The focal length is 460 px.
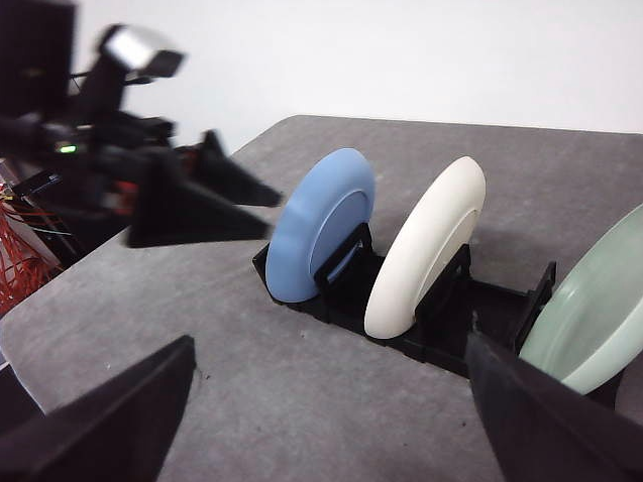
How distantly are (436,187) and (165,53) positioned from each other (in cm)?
22.8

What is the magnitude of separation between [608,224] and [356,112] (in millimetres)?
588

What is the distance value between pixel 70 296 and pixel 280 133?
1.844 feet

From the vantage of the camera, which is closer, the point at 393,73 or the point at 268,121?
the point at 393,73

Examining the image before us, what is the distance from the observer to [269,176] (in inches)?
36.20

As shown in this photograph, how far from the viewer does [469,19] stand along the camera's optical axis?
71.7cm

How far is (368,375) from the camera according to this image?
0.483m

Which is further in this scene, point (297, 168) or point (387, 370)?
point (297, 168)

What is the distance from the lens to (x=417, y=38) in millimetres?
797

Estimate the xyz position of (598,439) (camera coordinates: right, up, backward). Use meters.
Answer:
(0.045, -0.032, -0.074)

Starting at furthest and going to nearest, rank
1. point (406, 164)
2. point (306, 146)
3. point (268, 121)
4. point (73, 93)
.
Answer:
point (268, 121)
point (306, 146)
point (406, 164)
point (73, 93)

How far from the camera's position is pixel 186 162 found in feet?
1.102

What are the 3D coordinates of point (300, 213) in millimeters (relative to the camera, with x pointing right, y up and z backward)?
(-21, 28, -453)

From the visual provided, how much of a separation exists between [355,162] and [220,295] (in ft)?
0.981

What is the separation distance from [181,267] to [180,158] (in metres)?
0.490

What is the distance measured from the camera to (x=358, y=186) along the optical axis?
0.514 meters

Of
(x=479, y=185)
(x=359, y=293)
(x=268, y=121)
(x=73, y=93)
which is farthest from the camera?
(x=268, y=121)

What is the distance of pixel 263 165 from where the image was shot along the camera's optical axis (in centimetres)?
96.5

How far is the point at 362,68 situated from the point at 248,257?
1.518 ft

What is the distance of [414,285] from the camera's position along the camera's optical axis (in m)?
0.386

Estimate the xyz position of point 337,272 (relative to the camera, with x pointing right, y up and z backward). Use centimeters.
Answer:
(2.0, -3.9, -56.0)

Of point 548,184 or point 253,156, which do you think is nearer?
point 548,184

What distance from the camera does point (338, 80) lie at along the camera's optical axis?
38.26 inches
